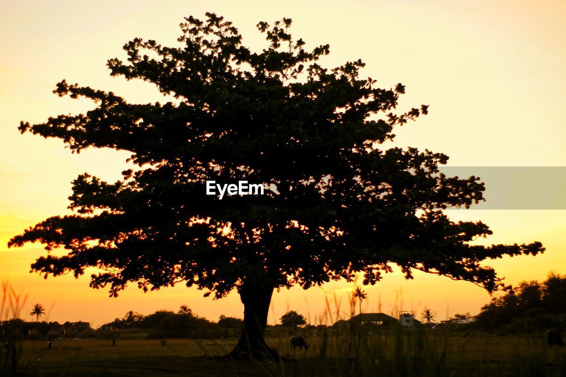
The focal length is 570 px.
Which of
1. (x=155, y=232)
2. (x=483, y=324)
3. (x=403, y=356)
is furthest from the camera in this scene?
(x=483, y=324)

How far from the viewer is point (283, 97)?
21.1 metres

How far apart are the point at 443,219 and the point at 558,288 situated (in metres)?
61.5

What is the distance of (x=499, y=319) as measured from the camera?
60171 millimetres

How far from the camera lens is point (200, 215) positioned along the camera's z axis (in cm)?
2117

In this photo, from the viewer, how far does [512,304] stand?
59550mm

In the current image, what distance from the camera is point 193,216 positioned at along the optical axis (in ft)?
70.0

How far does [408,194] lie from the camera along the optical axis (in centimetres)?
2212

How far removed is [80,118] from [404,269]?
1392 cm

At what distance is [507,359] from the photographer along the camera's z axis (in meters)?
18.0

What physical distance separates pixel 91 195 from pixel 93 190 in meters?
0.89

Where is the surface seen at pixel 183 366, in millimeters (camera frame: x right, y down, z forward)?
(-3671, 6556, 20833)

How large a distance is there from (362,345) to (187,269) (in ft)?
53.2

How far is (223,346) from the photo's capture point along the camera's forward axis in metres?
6.92

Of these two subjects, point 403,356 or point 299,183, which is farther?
point 299,183

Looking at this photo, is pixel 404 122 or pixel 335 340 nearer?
pixel 335 340

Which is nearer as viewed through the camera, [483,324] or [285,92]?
[285,92]

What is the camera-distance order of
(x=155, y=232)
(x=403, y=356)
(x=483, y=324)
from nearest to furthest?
(x=403, y=356)
(x=155, y=232)
(x=483, y=324)

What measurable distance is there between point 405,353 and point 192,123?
53.0 feet

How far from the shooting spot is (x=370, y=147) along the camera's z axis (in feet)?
73.7

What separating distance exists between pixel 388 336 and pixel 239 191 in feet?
49.1

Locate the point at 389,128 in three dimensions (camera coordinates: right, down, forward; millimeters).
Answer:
(3989, -2243, 21128)

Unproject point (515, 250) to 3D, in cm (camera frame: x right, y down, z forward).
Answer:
(918, 244, 2235)
